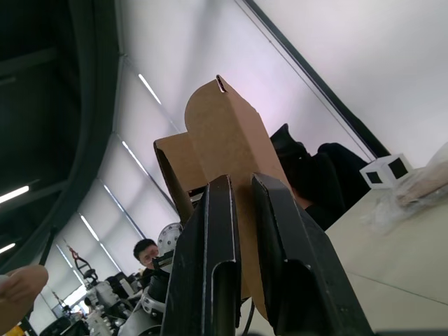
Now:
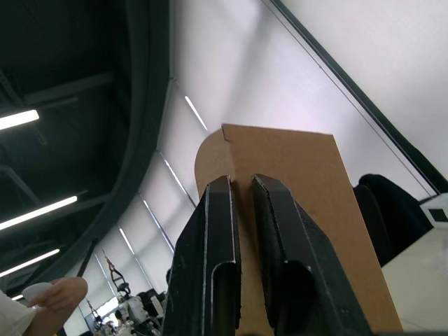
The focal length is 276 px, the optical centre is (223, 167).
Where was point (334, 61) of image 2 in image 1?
[283, 36]
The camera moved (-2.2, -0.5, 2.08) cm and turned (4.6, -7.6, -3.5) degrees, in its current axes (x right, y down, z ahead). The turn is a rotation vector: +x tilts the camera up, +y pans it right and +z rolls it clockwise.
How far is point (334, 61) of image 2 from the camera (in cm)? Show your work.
Same point in image 1: (283, 36)
Lens distortion: small
Corrected for the turn = (283, 36) rotated by (-4.6, 7.6, 3.5) degrees = (327, 63)
Disparity in x = 327 - 334 = -7 px, too small to triangulate
Depth by eye ~ 108.6 cm
